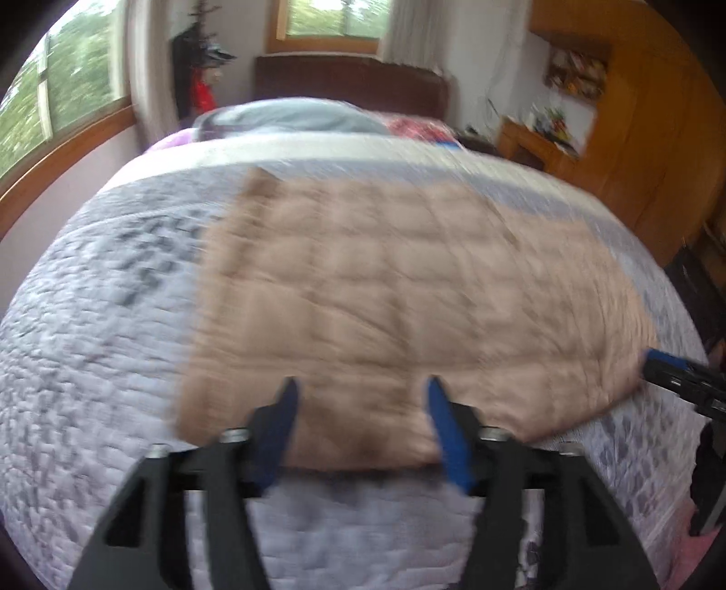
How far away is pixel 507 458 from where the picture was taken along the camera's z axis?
64 mm

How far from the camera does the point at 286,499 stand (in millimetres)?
142

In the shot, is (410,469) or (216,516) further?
(410,469)

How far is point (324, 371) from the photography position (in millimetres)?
157

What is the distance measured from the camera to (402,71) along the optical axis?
1.799 metres

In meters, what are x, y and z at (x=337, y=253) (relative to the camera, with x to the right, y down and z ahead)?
(-0.019, -0.044, 0.216)

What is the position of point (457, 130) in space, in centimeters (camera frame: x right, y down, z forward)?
(91.1, -171.6, 218.2)

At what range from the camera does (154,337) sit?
0.640ft

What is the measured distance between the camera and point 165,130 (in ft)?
3.831

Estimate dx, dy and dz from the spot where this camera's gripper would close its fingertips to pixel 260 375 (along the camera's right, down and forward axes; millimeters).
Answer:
(-59, 4, 21)

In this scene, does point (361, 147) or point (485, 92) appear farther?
point (485, 92)

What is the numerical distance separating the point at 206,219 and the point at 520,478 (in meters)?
0.382

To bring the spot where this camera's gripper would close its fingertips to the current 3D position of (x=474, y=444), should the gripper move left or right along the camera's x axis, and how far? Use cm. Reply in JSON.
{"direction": "right", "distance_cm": 3.5}

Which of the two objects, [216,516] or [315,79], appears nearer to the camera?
[216,516]

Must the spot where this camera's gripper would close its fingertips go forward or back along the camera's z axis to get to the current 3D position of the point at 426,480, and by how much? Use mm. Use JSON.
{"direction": "forward", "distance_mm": 28}

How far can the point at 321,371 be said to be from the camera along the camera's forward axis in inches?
6.18

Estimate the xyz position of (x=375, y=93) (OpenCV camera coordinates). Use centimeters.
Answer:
(11.1, -192.6, 194.6)

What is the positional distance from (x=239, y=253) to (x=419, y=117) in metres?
2.593

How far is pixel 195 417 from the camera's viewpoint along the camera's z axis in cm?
13.1

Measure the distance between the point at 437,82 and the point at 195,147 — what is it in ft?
7.998

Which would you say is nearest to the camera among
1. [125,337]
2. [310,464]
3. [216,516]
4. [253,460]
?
[216,516]

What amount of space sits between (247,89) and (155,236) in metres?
2.515

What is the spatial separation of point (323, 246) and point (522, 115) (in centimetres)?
330.3

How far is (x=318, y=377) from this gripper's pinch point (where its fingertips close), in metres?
0.034

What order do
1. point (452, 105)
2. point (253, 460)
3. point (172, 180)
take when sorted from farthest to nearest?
1. point (452, 105)
2. point (172, 180)
3. point (253, 460)

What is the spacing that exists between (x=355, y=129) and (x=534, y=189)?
57.9 centimetres

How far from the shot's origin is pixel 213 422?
0.132m
